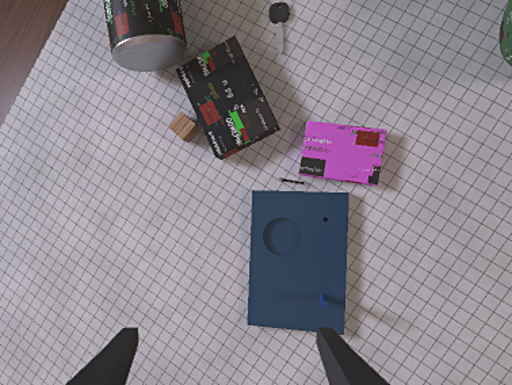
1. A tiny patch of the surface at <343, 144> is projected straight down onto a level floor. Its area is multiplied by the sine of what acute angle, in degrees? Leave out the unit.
90
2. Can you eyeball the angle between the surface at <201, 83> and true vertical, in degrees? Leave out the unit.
90
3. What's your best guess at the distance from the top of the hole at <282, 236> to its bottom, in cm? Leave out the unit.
0.4
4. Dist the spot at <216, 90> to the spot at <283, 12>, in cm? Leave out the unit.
10.4
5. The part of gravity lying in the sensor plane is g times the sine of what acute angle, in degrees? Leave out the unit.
10
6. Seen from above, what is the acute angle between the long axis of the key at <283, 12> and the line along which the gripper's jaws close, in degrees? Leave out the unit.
89
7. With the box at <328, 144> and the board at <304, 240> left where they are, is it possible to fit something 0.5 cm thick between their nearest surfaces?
Yes
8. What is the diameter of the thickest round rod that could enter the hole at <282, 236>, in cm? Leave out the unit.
3.7
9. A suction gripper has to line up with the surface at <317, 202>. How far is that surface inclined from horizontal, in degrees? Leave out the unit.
0
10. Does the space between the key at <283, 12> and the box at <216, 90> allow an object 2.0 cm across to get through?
Yes
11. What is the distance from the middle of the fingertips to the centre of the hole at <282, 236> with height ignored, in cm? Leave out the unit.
2.1
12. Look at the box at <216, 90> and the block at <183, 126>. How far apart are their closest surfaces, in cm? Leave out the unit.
0.5
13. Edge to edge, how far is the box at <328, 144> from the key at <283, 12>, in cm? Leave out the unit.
7.6
